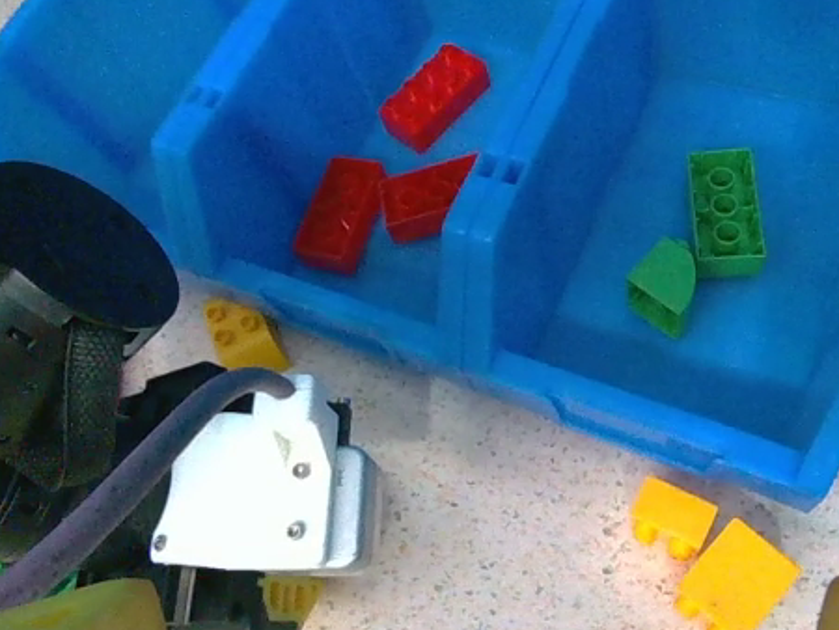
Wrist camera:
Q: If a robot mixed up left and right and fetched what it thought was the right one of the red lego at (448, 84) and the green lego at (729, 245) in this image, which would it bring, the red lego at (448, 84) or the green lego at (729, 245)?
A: the red lego
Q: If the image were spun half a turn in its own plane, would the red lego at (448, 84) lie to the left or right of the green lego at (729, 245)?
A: right
